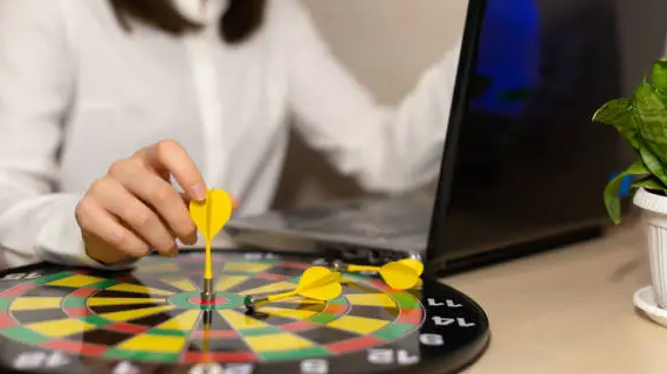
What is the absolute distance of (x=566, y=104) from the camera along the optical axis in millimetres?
884

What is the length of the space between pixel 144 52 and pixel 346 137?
0.40 m

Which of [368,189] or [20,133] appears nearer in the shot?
[20,133]

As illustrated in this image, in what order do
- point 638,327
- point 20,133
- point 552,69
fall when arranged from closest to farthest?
point 638,327 → point 552,69 → point 20,133

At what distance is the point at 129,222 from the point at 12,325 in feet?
0.57

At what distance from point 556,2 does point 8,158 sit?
0.75 meters

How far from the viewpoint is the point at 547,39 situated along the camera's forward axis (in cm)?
83

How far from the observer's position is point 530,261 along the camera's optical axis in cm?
91

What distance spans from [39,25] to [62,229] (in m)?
0.46

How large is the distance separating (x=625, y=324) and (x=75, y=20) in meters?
0.90

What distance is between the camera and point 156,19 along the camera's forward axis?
120 centimetres

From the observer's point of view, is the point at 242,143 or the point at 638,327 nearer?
the point at 638,327

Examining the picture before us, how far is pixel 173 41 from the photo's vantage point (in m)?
1.23

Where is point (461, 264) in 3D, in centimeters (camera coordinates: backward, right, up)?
(-84, 15, -9)

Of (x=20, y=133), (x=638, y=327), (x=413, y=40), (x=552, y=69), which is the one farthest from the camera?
(x=413, y=40)

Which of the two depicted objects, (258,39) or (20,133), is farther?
(258,39)

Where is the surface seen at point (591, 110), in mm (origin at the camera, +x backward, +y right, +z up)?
(-922, 322, 96)

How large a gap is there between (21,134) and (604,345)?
83 centimetres

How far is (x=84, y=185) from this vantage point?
46.7 inches

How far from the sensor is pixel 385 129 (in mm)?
1354

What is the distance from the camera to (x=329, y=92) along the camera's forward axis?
1406 millimetres

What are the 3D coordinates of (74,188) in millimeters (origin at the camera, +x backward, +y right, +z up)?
(-1181, -414, -3)

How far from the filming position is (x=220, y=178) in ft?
4.16
